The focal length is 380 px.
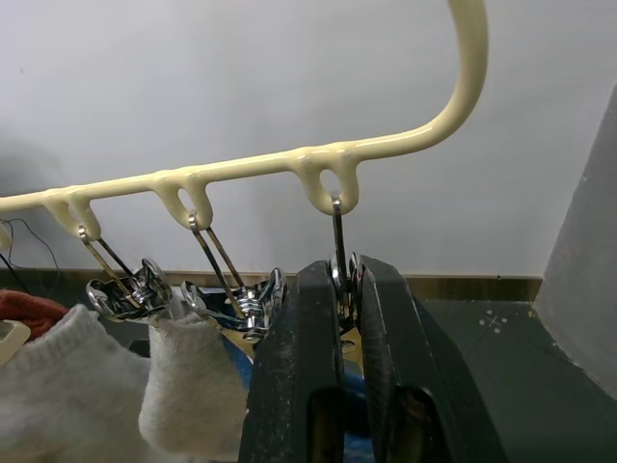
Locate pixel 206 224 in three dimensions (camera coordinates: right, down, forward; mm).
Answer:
(-37, -2, 135)

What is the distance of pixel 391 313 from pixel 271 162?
6.2 cm

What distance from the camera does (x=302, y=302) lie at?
3.06 inches

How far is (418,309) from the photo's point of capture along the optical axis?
76 mm

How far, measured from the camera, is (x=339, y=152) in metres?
0.108

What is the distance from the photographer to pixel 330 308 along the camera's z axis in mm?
77

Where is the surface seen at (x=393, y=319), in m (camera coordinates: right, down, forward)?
(0.016, 0.017, 0.072)

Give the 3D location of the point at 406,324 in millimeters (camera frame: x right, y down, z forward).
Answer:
(18, 18, 71)

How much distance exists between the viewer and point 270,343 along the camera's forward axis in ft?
0.229

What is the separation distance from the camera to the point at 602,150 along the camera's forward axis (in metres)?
0.746

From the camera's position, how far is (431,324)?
0.239 ft

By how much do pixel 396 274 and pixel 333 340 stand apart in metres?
0.026

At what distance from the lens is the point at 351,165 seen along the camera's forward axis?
109 millimetres

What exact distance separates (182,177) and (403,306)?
83mm

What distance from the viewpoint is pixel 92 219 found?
0.141 m

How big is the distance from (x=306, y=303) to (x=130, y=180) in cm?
8.9
